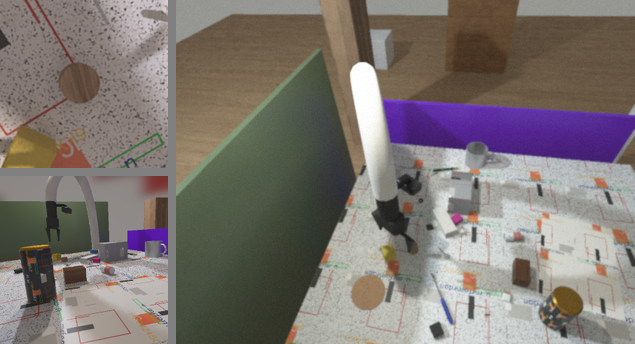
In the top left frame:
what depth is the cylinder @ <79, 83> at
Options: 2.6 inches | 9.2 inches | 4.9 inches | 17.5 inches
9.2 inches

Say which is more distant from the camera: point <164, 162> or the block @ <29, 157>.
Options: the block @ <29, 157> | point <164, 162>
point <164, 162>

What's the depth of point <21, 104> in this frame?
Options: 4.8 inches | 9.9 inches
9.9 inches

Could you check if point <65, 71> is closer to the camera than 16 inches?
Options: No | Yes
Yes

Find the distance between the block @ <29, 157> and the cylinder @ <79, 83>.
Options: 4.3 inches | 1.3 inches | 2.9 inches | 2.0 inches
2.9 inches

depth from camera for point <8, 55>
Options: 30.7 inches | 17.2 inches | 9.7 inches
9.7 inches

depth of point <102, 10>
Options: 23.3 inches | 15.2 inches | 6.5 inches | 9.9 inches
9.9 inches

